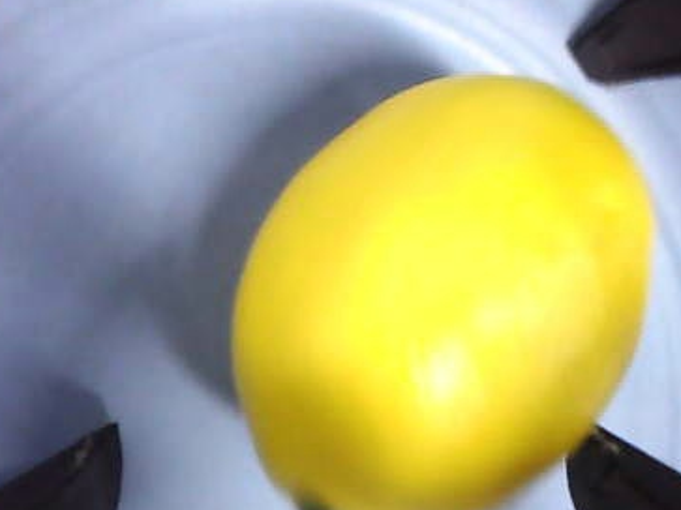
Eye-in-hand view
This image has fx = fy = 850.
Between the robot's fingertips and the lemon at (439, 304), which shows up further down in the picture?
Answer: In the picture, the robot's fingertips appear further down.
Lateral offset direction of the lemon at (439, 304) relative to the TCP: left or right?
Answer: It's right for the lemon at (439, 304).
